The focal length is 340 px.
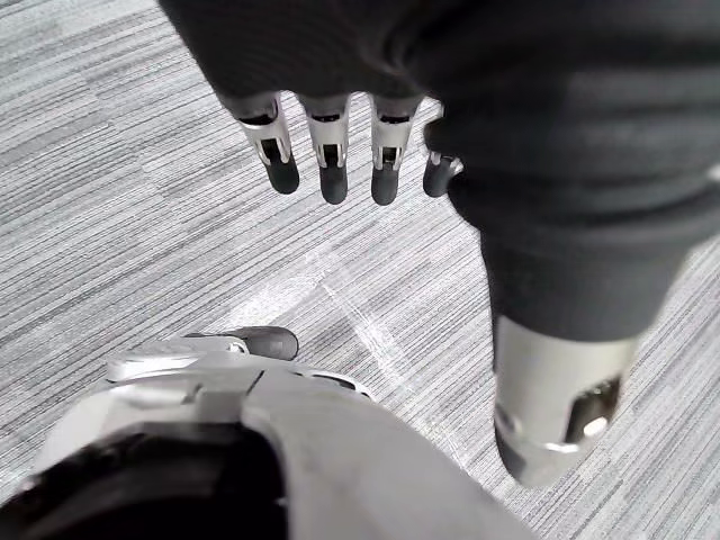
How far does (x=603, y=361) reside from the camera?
71 mm

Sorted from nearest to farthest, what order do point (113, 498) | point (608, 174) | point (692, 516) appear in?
point (608, 174)
point (113, 498)
point (692, 516)

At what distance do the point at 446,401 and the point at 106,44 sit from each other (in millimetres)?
812

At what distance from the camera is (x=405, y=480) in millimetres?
110

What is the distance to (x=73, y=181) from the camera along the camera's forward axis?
0.502 metres

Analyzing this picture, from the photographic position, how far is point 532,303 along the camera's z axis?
0.069m

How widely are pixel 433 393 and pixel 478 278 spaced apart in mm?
237

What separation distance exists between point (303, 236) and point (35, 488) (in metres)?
0.482

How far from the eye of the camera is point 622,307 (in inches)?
2.50

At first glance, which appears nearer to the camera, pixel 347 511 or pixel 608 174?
pixel 608 174

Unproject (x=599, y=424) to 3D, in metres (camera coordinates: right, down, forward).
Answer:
(0.053, 0.034, 0.080)

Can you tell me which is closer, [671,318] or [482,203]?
[482,203]

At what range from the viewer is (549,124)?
1.98 inches

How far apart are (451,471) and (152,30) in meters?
0.745

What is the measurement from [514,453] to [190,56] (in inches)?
27.88

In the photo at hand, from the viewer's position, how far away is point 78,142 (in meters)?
0.509

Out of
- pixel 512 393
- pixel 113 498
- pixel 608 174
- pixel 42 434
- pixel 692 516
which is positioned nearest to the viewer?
pixel 608 174

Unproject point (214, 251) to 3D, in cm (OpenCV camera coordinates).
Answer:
(-24.6, -4.4, 54.1)

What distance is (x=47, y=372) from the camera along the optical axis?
46.8 centimetres

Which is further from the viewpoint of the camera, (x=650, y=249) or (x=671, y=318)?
(x=671, y=318)

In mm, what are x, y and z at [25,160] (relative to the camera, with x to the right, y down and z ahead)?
(-494, -170, 489)

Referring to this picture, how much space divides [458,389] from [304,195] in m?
0.450

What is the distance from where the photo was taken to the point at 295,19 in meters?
0.066
